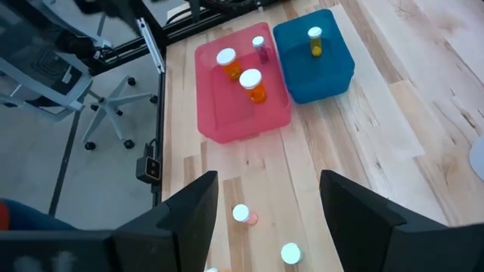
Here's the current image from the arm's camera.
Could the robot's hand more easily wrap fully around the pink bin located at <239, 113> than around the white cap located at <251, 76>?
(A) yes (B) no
(B)
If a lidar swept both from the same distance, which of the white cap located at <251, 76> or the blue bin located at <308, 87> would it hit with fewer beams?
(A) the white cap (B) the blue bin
(A)
